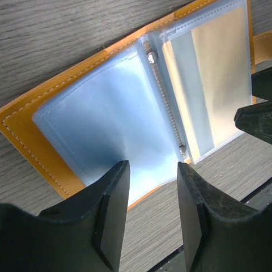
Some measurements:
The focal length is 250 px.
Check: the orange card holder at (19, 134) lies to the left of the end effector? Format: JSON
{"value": true}
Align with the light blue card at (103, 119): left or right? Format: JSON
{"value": "left"}
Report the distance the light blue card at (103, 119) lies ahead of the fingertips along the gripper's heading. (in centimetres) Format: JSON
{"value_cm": 0.8}
